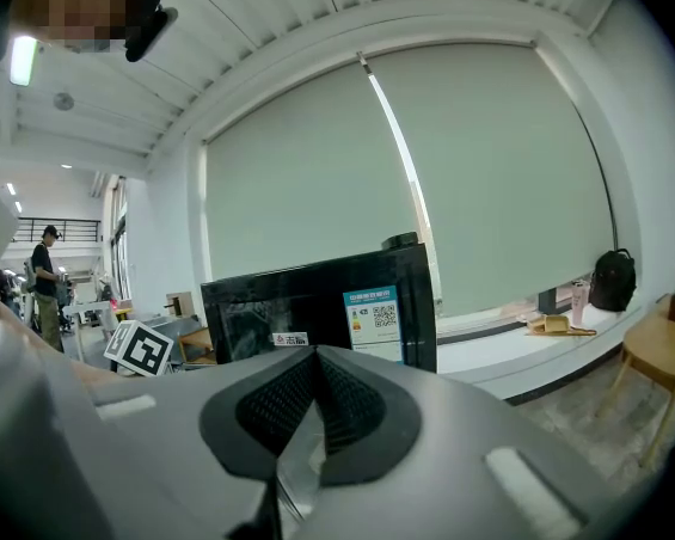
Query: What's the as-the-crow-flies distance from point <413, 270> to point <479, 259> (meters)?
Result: 1.095 meters
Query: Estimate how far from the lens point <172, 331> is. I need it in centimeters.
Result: 108.0 centimeters
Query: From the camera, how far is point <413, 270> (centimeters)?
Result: 24.9 centimeters
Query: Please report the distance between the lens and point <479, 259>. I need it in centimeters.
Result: 100.5 centimeters
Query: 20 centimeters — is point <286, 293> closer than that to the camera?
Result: no
